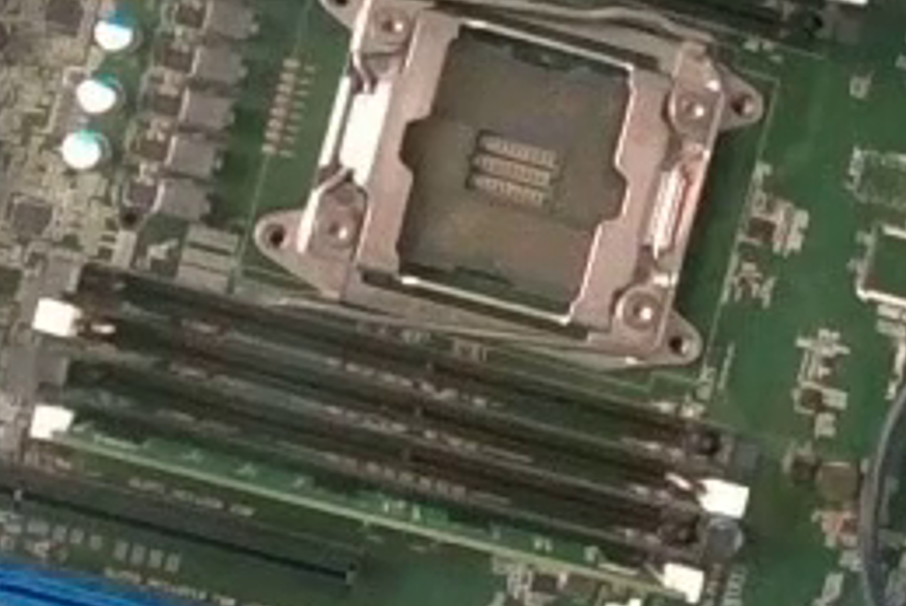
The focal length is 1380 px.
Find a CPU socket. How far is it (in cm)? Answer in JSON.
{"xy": [515, 152], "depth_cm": 31.3}
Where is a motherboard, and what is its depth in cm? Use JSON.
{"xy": [414, 180], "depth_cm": 31.0}
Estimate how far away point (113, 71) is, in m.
0.309
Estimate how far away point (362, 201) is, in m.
0.310
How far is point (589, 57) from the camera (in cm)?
31.4
